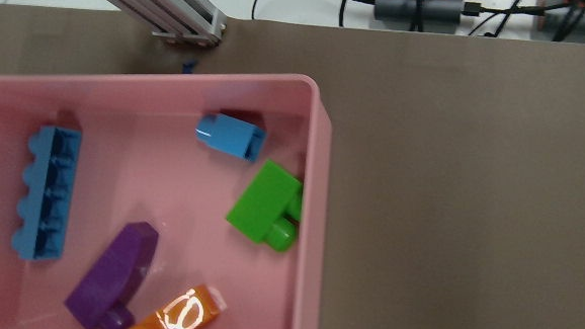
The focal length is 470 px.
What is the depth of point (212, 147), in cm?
44.8
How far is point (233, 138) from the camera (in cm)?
41.9
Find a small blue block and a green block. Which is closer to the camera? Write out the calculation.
Small blue block: pixel (44, 210), depth ≈ 44.6 cm
Green block: pixel (270, 199), depth ≈ 39.7 cm
Comparison: 39.7 < 44.6
Closer to the camera: green block
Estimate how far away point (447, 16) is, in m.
0.502
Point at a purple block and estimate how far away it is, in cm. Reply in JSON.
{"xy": [102, 294], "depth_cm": 41.3}
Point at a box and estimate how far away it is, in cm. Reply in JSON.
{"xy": [145, 169], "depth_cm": 46.0}
